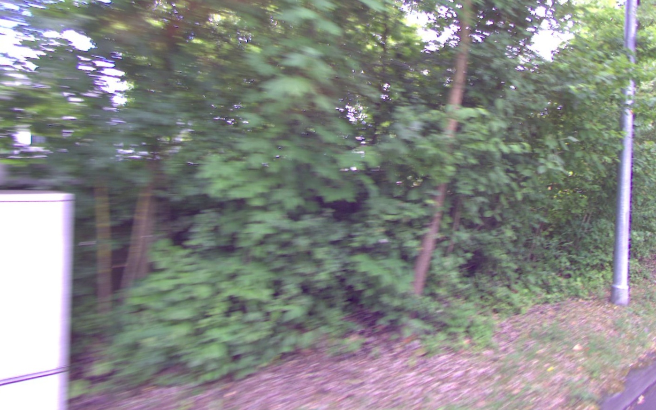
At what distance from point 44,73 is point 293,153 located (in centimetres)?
154

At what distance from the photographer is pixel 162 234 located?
3.29 m

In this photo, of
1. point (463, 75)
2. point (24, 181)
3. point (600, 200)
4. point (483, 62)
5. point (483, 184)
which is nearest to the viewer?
point (24, 181)

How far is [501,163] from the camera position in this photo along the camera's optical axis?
4604mm

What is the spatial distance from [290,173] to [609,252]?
503 cm

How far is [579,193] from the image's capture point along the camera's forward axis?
5.91 m

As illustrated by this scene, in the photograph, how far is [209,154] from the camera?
3208mm

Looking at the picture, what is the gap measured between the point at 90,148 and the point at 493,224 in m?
4.04

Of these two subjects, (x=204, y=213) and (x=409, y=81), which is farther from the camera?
(x=409, y=81)

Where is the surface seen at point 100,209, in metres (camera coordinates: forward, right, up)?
(3.23, -1.56, -0.03)

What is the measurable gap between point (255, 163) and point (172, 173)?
689 mm

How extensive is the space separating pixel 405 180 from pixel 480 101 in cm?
87

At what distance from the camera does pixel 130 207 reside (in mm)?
3223

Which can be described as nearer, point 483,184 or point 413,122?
point 413,122

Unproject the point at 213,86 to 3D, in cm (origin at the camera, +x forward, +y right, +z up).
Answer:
(314, -78, 78)

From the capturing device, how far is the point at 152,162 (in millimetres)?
3163

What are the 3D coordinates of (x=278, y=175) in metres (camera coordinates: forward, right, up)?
(2.99, -0.32, 0.19)

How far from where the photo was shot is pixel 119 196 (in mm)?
3199

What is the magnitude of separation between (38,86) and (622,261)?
723 centimetres

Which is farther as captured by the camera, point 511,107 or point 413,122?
point 511,107

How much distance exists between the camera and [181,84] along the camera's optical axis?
3.04 metres

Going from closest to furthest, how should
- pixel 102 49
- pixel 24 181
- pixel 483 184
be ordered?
pixel 102 49
pixel 24 181
pixel 483 184

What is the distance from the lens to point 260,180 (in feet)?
9.69
